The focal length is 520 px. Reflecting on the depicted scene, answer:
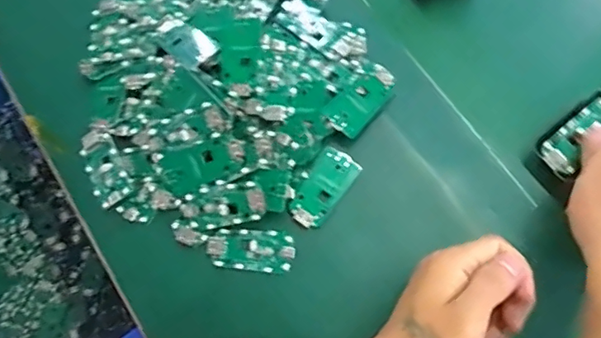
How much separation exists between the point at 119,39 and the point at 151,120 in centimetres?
8.4

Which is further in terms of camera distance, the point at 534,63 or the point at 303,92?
the point at 534,63

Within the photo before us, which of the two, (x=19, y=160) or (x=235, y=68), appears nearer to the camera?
(x=235, y=68)

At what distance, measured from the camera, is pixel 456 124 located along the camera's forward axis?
1.372 feet

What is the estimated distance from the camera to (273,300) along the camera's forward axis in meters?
0.384

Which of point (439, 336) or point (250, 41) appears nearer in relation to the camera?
point (439, 336)

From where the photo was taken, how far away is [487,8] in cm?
96.0

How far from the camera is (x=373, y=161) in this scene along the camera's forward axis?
16.01 inches

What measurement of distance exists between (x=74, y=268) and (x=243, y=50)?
1.644ft

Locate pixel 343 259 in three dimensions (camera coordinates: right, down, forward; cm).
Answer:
(3.3, 6.8, 38.6)

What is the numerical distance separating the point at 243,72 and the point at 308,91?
0.173ft

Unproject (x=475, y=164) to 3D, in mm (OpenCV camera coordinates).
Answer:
(137, -3, 400)

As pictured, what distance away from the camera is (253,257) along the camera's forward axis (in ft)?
1.284

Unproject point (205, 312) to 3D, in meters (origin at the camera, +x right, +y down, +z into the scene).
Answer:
(-0.071, 0.108, 0.391)

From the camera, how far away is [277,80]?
1.341 ft

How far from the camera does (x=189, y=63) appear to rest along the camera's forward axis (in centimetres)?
40.3

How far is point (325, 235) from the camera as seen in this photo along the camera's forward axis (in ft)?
1.288

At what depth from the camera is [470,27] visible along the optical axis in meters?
0.964

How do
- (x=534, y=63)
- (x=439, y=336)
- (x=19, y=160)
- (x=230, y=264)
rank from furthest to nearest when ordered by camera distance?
(x=534, y=63)
(x=19, y=160)
(x=230, y=264)
(x=439, y=336)

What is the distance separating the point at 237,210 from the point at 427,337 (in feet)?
0.557

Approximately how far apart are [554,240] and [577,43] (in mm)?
720

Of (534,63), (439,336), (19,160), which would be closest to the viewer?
(439,336)
